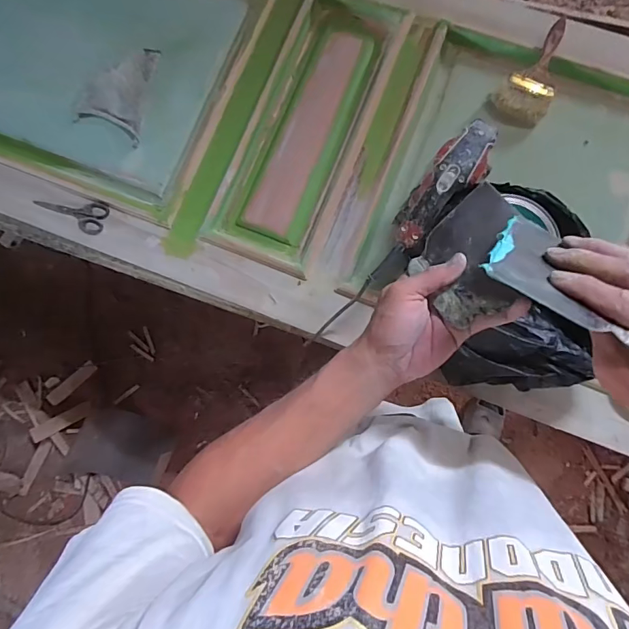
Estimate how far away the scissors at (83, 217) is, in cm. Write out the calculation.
Edge pixels: (34, 201), (102, 231)
Physical size across the line of sight ≈ 14.4 cm
Size in the image = √((102 − 34)² + (231 − 201)²) = 74 px
Focal length ≈ 420 px
Depth = focal length × physical size ÷ size in the image = 420 × 14.4 ÷ 74 = 81.7 cm
